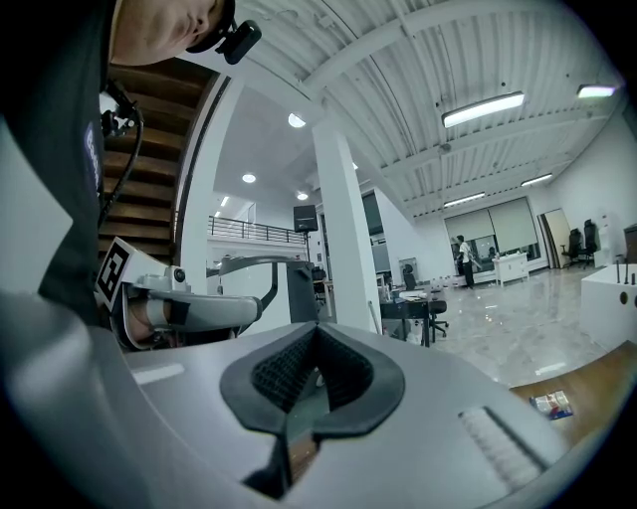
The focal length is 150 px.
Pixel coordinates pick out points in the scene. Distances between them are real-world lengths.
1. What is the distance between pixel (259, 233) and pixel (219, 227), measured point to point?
1.84 m.
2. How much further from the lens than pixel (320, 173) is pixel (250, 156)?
3.41 m.
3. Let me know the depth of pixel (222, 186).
5.67 m.
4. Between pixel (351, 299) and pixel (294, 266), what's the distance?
0.46 m.
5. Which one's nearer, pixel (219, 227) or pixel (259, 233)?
Pixel (219, 227).
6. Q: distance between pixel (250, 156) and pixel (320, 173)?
4.93 m.
